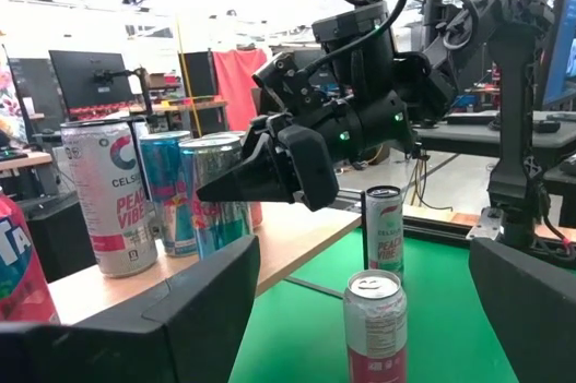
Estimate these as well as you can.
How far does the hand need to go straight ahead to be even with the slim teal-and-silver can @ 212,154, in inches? 8.0in
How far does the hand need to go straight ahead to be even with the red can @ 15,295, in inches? 4.1in
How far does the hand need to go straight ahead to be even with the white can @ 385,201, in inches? 15.2in
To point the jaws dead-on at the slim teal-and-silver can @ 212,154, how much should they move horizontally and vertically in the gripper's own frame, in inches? Left: 4.6in, then down: 0.8in
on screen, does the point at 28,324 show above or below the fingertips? Below
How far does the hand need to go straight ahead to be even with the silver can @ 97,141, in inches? 8.6in
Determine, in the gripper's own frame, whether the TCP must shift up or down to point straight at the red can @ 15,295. Down
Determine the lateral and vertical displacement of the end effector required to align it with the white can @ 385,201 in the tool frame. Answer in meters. Right: 0.064m, then down: 0.138m
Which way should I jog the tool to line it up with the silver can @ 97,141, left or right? Left
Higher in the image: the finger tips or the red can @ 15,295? The finger tips
